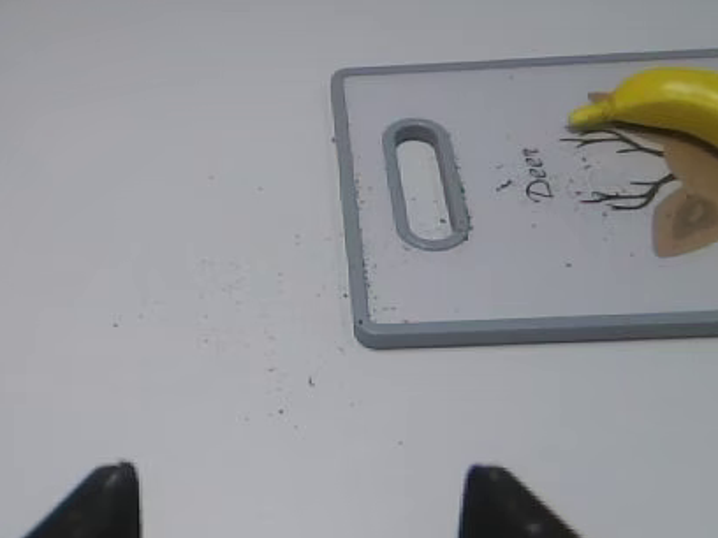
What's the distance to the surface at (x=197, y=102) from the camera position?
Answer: 57 cm.
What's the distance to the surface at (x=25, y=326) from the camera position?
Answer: 44 cm.
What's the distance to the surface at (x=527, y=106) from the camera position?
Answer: 56 cm.
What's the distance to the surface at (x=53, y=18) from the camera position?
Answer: 63 cm.
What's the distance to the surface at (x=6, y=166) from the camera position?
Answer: 52 cm.
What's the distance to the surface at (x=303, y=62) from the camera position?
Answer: 60 cm.
